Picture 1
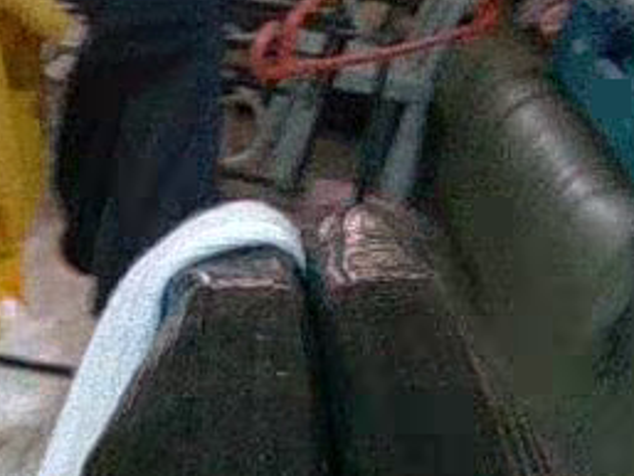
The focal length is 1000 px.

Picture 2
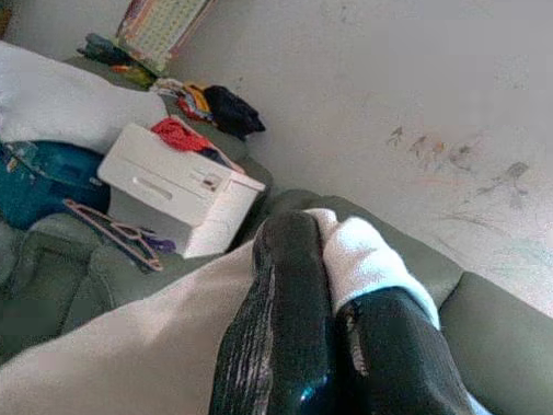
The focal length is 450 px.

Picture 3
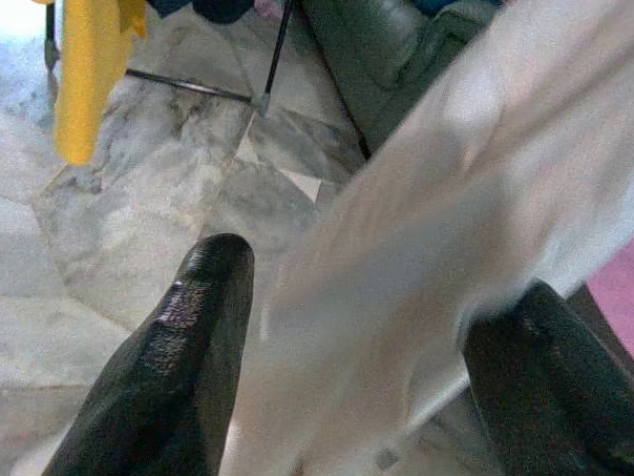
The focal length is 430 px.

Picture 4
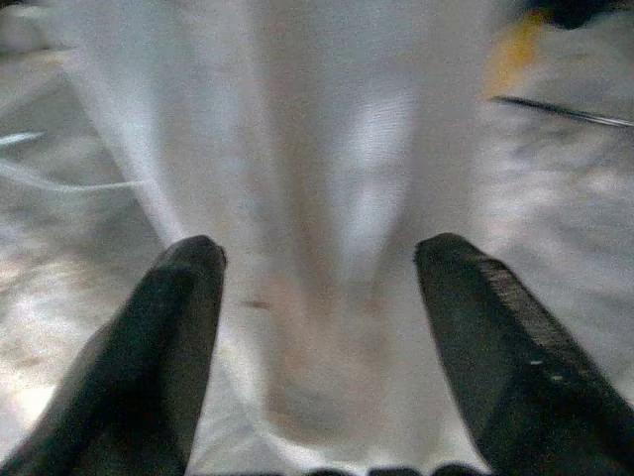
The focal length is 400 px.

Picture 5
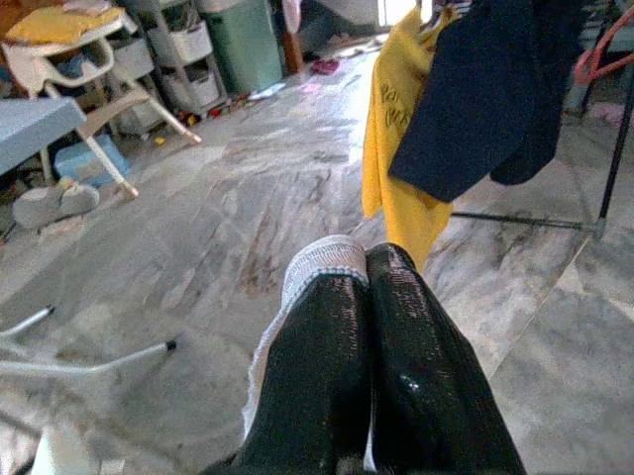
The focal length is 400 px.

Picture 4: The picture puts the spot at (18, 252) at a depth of 991 mm.
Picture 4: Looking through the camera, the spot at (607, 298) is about 802 mm away.
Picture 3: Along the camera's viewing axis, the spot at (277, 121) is 1272 mm out.
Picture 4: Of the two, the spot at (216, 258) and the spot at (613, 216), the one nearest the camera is the spot at (216, 258).
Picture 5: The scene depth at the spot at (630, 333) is 916 mm.
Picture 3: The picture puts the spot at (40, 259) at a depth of 745 mm.
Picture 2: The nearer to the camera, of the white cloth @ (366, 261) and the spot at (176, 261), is the white cloth @ (366, 261).
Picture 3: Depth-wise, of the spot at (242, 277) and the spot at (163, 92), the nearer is the spot at (242, 277).
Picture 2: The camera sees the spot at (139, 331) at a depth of 107 mm.
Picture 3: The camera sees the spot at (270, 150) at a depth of 1180 mm.
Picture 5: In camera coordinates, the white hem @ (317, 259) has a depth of 83 mm.
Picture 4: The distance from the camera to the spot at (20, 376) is 819 mm.
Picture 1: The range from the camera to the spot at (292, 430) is 66 mm.
